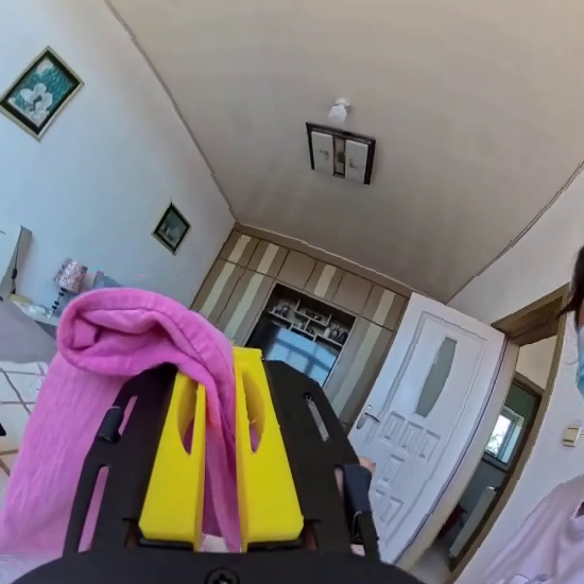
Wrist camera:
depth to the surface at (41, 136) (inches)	61
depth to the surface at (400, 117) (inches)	80
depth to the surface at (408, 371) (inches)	95
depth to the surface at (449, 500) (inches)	77
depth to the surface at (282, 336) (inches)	184
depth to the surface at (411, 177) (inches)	101
